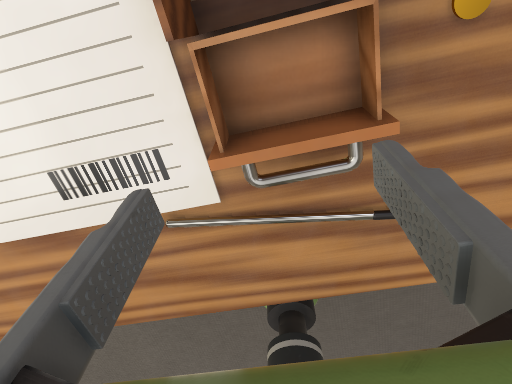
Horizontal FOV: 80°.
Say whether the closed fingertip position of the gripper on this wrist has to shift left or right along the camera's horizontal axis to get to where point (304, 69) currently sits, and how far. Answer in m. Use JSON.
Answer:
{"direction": "right", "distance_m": 0.049}

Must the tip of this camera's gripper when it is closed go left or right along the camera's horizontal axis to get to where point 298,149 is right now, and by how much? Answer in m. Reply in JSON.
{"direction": "right", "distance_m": 0.040}

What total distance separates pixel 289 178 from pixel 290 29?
0.152 meters

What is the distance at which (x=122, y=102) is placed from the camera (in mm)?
361

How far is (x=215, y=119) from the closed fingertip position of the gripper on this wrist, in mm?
177

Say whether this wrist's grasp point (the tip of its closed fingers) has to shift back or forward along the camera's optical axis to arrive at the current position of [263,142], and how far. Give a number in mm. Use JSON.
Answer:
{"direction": "forward", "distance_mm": 170}

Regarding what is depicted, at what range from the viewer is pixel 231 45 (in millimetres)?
314

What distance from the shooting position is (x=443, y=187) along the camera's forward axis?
0.093 m

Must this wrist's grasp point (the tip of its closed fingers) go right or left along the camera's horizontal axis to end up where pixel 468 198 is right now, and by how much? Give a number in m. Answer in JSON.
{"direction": "right", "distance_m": 0.058}

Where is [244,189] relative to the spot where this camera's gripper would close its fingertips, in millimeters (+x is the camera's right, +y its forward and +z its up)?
(-18, 272, 1)

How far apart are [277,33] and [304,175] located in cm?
14.8

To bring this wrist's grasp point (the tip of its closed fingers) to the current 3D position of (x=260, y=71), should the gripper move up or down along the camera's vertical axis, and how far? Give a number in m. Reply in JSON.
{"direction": "up", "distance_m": 0.126}

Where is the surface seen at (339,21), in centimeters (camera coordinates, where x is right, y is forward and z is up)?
(8.2, 30.1, 16.8)

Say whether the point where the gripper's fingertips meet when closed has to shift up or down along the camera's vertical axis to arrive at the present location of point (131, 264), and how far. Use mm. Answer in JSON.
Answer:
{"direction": "down", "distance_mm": 31}

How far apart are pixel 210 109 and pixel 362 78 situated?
0.162 meters

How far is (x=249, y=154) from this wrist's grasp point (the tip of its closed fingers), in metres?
0.160

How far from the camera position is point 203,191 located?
417 millimetres

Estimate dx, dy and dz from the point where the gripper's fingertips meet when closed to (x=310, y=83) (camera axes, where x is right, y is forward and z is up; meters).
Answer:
(0.057, 0.184, 0.115)

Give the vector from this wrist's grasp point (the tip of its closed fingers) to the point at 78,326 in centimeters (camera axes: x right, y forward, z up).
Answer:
(-5.6, -5.4, -4.3)

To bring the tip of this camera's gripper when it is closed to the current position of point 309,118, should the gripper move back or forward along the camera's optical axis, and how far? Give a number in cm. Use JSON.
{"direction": "forward", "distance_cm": 20.4}
